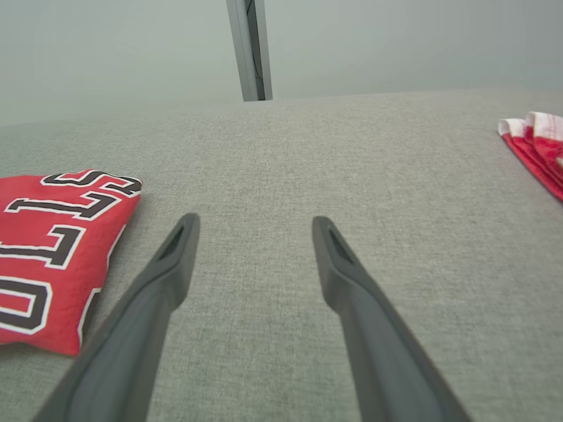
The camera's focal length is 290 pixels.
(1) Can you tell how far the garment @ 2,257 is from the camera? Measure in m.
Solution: 0.144 m or so.
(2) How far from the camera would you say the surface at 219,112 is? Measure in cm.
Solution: Approximately 34.9 cm.
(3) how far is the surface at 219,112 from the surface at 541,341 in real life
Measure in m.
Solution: My estimate is 0.341 m.
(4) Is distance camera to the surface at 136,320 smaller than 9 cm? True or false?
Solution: True
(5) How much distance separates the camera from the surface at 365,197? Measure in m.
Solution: Roughly 0.201 m.
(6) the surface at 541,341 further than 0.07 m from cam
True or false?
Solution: True
